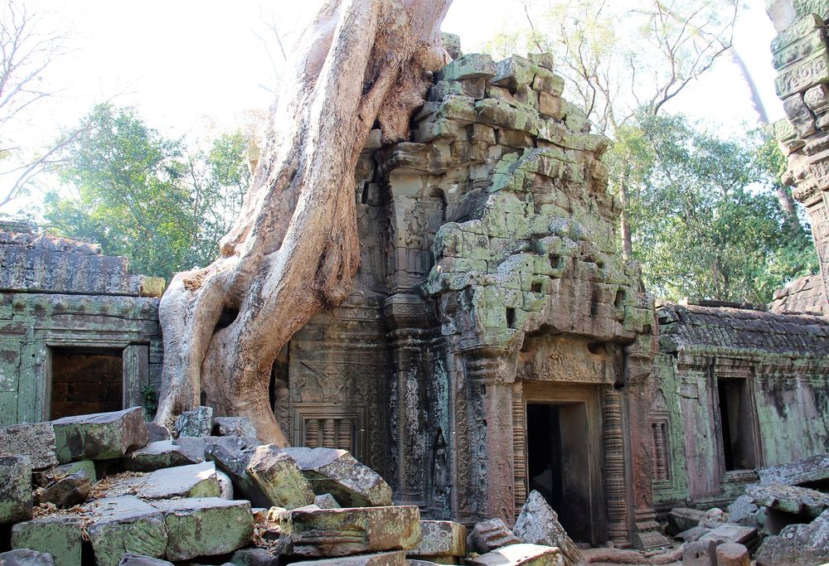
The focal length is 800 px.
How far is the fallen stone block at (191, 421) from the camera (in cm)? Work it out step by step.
Edge pixels: (175, 422), (212, 422)
Real span: about 29.8 cm
Span in the image = 212 - 175 = 37 px
Distance = focal length * real span / span in the image = 800 * 29.8 / 37 = 644.3 cm
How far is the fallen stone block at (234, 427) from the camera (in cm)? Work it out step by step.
Edge pixels: (214, 427), (255, 429)
Real span: about 32.4 cm
Span in the image = sqrt((255 - 214)^2 + (429 - 427)^2) = 41 px
Distance = focal length * real span / span in the image = 800 * 32.4 / 41 = 632.2 cm
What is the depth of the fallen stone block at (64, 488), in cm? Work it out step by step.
Edge pixels: (38, 501), (90, 482)
Real span: about 29.7 cm
Span in the image = sqrt((90 - 38)^2 + (501 - 482)^2) = 55 px
Distance = focal length * real span / span in the image = 800 * 29.7 / 55 = 432.0 cm
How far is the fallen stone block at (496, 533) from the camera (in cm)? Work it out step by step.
Edge pixels: (469, 551), (517, 536)
Real span: about 34.1 cm
Span in the image = sqrt((517 - 469)^2 + (551 - 536)^2) = 50 px
Distance = focal length * real span / span in the image = 800 * 34.1 / 50 = 545.6 cm
